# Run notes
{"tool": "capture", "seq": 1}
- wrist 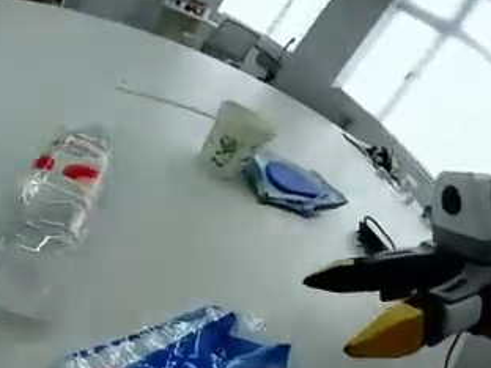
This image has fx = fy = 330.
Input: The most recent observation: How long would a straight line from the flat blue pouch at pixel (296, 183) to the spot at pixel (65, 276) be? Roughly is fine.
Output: 39 cm
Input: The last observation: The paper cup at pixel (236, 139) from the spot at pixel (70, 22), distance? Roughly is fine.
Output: 61 cm
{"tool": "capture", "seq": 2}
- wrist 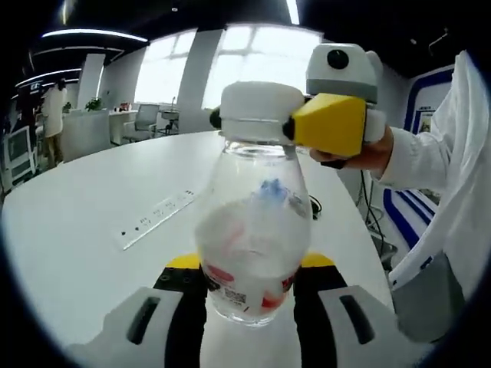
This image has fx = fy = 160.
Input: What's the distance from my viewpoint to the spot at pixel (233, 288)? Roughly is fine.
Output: 7 cm
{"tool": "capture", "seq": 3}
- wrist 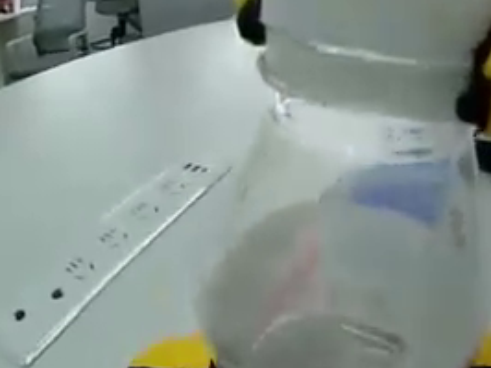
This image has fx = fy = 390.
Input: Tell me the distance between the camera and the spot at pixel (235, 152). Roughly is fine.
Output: 43 cm
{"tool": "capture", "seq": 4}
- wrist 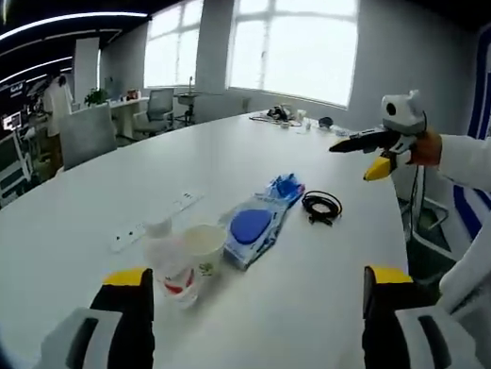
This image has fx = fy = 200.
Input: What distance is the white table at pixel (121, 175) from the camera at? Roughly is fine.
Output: 61 cm
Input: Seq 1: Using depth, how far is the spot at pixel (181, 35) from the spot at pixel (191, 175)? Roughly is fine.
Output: 310 cm
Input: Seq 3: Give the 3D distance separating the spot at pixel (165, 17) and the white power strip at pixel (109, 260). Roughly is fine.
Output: 284 cm
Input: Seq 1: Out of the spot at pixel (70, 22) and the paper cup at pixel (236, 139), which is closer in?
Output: the paper cup at pixel (236, 139)
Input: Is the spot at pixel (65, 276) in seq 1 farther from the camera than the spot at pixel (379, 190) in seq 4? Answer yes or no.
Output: no
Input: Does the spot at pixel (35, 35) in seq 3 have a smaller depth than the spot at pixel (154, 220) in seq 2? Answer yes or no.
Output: no
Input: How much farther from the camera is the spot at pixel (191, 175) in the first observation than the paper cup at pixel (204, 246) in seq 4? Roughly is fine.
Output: 7 cm
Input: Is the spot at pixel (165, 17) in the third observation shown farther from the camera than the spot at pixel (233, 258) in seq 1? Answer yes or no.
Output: yes
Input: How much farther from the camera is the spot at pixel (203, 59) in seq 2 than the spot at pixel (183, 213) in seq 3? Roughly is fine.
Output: 187 cm
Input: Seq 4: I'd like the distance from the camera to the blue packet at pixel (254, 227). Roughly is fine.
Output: 42 cm
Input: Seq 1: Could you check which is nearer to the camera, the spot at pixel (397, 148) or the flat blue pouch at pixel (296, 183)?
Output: the flat blue pouch at pixel (296, 183)
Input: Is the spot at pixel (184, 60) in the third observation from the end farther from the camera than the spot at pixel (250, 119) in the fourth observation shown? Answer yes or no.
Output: yes
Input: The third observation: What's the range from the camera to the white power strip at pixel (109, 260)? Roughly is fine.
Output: 28 cm
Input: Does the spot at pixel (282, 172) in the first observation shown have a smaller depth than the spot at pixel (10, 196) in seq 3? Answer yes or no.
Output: no
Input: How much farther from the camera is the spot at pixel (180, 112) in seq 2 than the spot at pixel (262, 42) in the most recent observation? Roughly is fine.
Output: 54 cm
